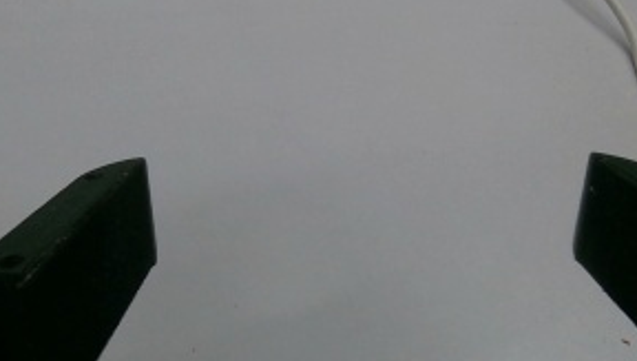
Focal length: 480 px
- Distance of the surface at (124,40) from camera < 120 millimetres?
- no
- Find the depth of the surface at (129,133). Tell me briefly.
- Around 234 millimetres.
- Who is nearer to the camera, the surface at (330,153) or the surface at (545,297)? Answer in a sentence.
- The nearer one is the surface at (545,297).
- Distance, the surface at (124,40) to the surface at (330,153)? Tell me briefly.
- Looks like 154 millimetres.
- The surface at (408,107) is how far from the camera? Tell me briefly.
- Somewhere near 272 millimetres.
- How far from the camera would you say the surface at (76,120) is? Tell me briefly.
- 236 millimetres or so.
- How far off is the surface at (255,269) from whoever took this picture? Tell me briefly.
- Close to 190 millimetres.
